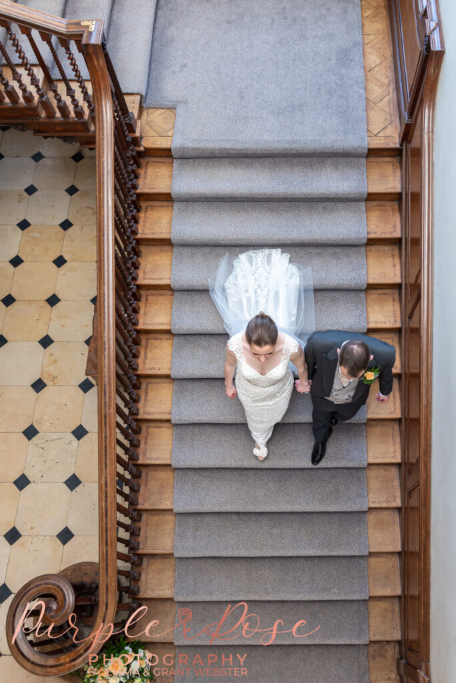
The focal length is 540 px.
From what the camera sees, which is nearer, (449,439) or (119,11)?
(449,439)

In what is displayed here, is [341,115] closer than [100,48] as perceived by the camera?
No

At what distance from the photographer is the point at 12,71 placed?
3.99 metres

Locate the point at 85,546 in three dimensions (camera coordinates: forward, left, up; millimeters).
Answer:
(4879, 1291, -1850)

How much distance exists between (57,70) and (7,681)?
5240 millimetres

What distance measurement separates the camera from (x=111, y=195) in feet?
12.4

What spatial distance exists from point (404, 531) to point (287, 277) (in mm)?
2199

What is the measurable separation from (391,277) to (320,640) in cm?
296

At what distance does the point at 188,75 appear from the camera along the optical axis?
4.85m

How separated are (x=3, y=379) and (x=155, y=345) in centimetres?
188

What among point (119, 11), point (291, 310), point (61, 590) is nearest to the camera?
point (61, 590)

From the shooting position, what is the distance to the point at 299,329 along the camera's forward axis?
4.22 m

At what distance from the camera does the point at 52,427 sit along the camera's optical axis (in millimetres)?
5266

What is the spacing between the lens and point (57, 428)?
5262 mm

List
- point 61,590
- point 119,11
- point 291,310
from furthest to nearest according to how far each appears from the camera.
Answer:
point 119,11 > point 291,310 > point 61,590

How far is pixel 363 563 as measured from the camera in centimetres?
434

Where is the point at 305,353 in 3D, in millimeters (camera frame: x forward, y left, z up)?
(3629, -517, -78)

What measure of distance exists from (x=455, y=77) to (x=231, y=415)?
9.41ft

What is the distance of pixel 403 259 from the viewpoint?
442 cm

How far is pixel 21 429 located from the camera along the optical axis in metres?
5.28

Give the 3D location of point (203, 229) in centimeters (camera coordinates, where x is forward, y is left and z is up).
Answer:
(459, 21, 95)

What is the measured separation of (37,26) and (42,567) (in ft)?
14.2
